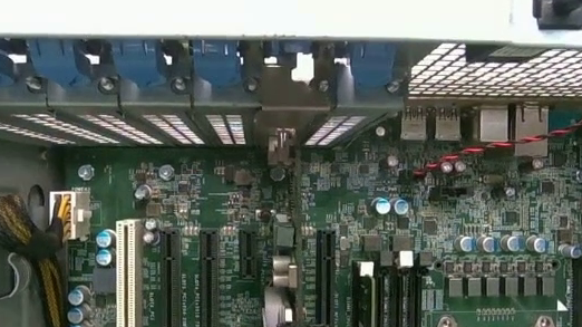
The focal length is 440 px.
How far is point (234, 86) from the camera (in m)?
0.125
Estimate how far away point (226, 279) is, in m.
0.233
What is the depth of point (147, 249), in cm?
22.9
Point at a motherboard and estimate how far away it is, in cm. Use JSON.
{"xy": [437, 272], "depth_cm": 23.8}
